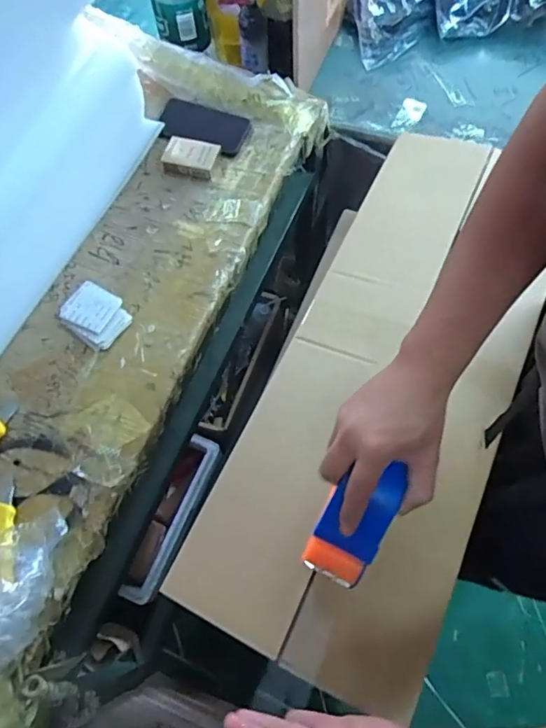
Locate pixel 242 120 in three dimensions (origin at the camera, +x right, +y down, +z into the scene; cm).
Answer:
(-5.3, -42.6, 86.6)

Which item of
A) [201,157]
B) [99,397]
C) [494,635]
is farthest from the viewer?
[494,635]

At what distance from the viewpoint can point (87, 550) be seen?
593mm

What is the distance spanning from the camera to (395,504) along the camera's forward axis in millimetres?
456

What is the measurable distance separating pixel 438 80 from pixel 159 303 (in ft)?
2.440

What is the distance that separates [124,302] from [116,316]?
0.027m

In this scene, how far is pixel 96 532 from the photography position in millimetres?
604

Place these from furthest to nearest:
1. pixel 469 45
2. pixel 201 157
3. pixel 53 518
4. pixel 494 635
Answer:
pixel 494 635
pixel 469 45
pixel 201 157
pixel 53 518

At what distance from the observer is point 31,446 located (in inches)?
25.61

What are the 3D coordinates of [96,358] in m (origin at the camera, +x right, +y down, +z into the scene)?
(-0.249, -0.008, 0.699)

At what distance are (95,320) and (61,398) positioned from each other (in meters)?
0.121

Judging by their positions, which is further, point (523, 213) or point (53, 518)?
point (53, 518)

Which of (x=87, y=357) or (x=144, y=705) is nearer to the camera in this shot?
(x=87, y=357)

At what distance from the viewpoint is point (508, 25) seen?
101.8 cm

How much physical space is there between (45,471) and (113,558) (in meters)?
0.571

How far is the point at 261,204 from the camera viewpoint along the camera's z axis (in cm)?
79.5

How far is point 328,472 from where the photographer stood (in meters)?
0.460

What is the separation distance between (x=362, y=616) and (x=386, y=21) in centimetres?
108.9

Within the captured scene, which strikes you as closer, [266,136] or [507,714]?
[266,136]

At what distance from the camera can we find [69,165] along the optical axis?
0.783m

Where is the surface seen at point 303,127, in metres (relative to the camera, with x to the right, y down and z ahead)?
(0.053, -0.413, 0.862)

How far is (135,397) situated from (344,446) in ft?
1.115

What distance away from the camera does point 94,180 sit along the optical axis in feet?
2.729
